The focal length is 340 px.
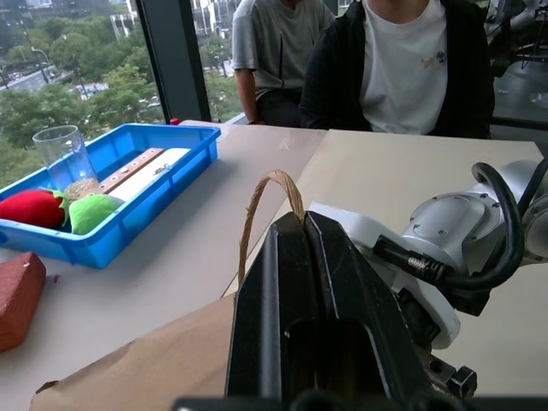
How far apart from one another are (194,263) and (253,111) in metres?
0.955

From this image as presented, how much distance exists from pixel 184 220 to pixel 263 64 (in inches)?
35.78

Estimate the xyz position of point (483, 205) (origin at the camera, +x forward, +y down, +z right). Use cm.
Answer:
(20.8, -0.1, 13.3)

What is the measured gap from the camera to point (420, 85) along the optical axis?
867mm

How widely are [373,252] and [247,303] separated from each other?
9.7 cm

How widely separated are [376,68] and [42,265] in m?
0.826

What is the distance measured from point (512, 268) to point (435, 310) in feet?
0.124

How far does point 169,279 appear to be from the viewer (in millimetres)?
395

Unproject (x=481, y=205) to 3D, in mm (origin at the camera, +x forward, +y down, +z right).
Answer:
(209, -1, 132)

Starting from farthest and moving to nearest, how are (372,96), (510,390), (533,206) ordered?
1. (372,96)
2. (510,390)
3. (533,206)

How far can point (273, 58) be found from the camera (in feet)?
3.962

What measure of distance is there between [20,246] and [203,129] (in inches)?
13.53

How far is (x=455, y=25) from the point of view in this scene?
0.824 metres

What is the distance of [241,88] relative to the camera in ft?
3.989

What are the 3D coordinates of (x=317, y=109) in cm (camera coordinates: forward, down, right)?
(90.6, -26.2, 12.6)

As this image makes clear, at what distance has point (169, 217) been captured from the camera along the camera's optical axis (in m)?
0.500

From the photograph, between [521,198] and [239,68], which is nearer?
[521,198]

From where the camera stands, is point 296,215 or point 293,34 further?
point 293,34

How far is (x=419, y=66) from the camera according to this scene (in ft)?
2.796

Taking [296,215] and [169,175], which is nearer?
[296,215]

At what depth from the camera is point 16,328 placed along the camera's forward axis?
33.2cm

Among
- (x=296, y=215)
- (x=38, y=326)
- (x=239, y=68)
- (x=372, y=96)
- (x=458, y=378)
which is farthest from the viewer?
(x=239, y=68)

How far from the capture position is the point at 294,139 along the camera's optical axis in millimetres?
703
